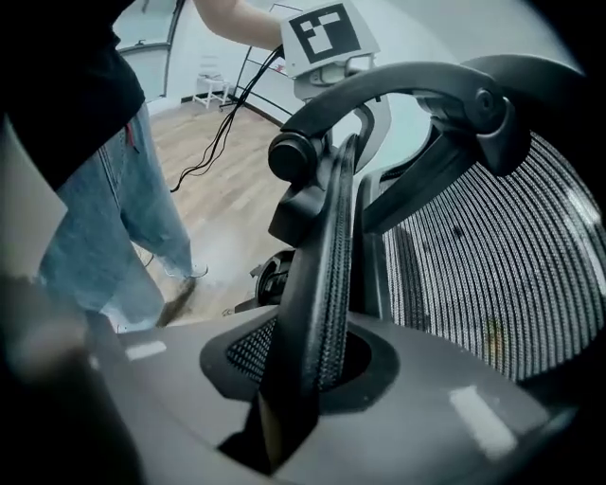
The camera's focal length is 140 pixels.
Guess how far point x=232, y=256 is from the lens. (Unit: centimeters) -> 98.6
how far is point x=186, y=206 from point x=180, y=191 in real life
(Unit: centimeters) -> 15.6
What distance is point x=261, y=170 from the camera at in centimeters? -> 146.4
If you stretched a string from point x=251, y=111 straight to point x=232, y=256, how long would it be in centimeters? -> 255.4
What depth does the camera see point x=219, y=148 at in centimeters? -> 130.6
